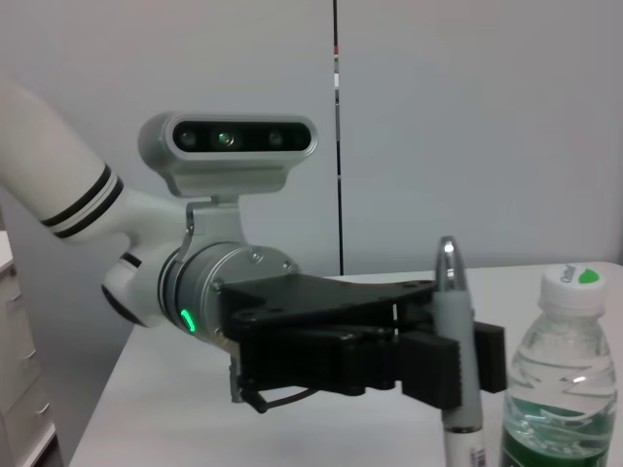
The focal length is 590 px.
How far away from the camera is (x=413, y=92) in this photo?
0.695 m

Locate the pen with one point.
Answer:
(468, 365)

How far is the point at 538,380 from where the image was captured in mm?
319

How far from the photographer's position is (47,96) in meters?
0.682

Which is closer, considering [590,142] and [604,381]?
[604,381]

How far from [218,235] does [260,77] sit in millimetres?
401

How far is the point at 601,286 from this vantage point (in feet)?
0.986

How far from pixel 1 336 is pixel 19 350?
0.081 metres

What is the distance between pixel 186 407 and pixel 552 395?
309 mm

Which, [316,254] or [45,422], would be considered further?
[45,422]

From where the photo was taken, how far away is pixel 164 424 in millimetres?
484

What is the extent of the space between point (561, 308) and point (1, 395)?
4.474ft

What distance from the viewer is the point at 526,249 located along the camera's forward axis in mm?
764

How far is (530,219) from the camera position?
75.1 cm

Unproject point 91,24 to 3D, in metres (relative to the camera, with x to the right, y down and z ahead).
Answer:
(-0.250, -0.233, 0.658)

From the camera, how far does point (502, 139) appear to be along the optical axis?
71.5cm

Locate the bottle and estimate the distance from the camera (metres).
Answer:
[561, 388], 0.314 metres

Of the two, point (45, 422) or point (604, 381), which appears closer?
point (604, 381)

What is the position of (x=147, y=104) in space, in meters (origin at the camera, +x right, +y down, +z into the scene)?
(-0.198, -0.152, 0.689)
